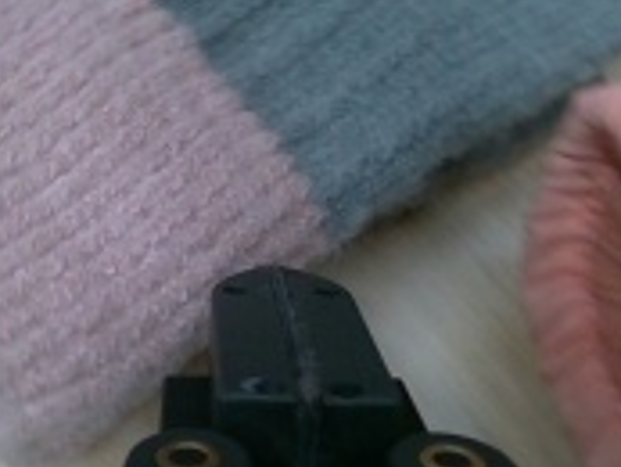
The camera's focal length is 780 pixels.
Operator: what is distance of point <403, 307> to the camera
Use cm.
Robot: 13.0 cm.
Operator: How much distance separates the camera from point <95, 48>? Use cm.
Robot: 12.4 cm.
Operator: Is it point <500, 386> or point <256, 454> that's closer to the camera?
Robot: Point <256, 454>.
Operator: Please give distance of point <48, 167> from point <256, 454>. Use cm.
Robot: 6.4 cm.
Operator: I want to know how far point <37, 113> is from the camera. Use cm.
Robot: 11.8 cm.
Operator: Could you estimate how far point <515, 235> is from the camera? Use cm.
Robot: 13.6 cm.
